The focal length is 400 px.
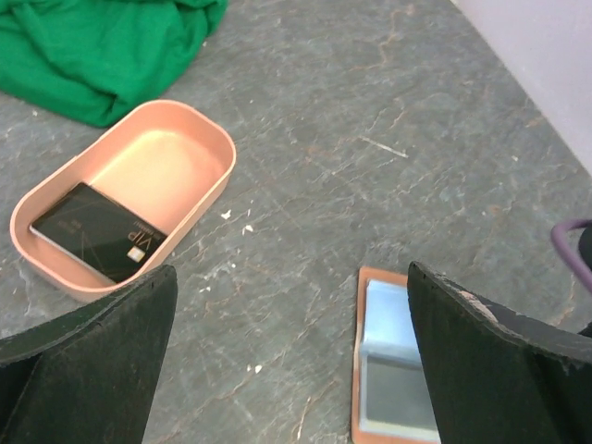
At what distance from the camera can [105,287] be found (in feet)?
0.999

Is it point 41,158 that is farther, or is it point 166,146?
point 166,146

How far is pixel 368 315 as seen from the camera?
36.9cm

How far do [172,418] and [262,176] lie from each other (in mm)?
237

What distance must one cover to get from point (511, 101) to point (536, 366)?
71.0cm

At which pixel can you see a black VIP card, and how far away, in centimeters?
(96,231), 31.4 centimeters

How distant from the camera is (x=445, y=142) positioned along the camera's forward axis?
0.552m

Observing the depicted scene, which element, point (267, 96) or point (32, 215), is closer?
point (32, 215)

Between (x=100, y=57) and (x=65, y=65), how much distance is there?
0.106 feet

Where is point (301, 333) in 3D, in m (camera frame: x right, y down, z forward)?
(0.005, 0.099, 0.354)

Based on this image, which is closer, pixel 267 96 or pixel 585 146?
pixel 267 96

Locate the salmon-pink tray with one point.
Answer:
[207,194]

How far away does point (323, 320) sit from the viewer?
14.45 inches

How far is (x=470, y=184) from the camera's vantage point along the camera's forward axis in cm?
52.8

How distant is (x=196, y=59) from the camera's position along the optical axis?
464mm

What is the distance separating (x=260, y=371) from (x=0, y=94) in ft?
1.117

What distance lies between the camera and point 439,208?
0.487 metres

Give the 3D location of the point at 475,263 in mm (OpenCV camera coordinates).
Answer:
(210, 48, 465)

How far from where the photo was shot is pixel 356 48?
0.584m
